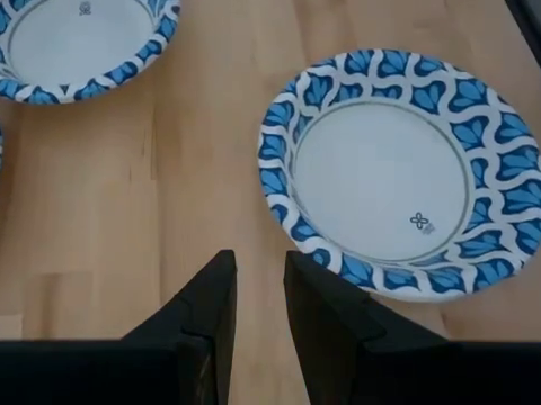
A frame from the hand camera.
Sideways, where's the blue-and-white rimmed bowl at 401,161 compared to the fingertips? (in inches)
4.6 in right.

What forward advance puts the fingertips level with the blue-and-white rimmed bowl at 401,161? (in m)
0.177 m.

